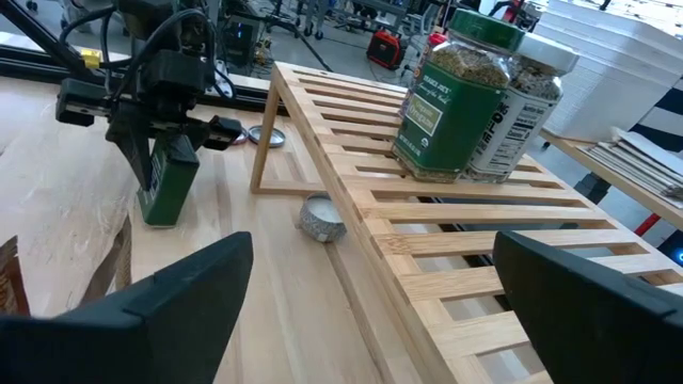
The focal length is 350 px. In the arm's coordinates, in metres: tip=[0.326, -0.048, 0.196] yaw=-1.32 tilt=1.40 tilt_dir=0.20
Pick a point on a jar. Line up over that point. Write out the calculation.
Jar: at (463, 80)
Spot straight below the gripper: below the image
Offset right in the image ≈ 0.055 m
Offset up in the image ≈ 0.128 m
Image right, in the arm's axes = (cos(yaw), sin(yaw)) = (cos(-1.32), sin(-1.32)) = (0.248, -0.969)
Image up, in the arm's axes = (-sin(yaw), cos(yaw)) = (0.969, 0.248)
Move = offset right · image right + offset up · image up = 0.055 · (0.248, -0.969) + 0.128 · (0.969, 0.248) = (0.138, -0.022) m
Goal = tip + move = (0.326, -0.048) + (0.138, -0.022) = (0.464, -0.070) m
Length of the move = √(0.138² + (-0.022)²) = 0.140 m
Lined up to begin with (within 0.02 m)? 0.140 ≥ 0.02, so no
